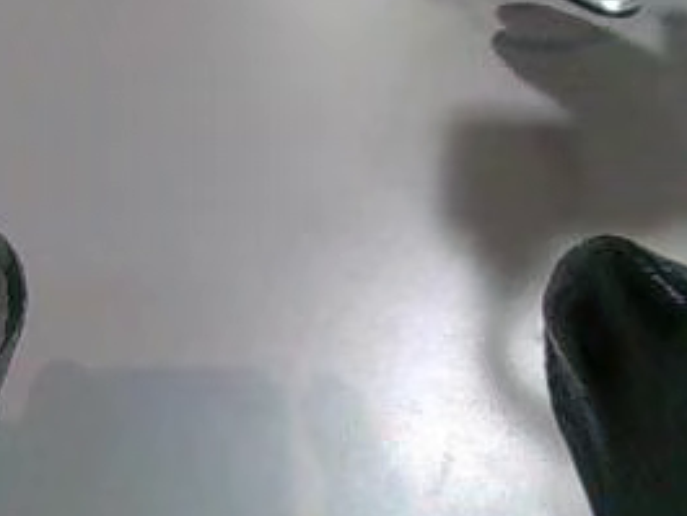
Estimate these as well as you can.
From the lens, the spot at pixel (680, 242) is about 28.6 cm away.
The z-distance from the camera to the spot at pixel (167, 255) is 26.5 cm.
In camera coordinates, the spot at pixel (483, 268) has a depth of 27.1 cm.
From the lens, the spot at pixel (327, 130) is about 30.5 cm away.
The camera is separated from the spot at pixel (522, 112) by 31.8 cm.
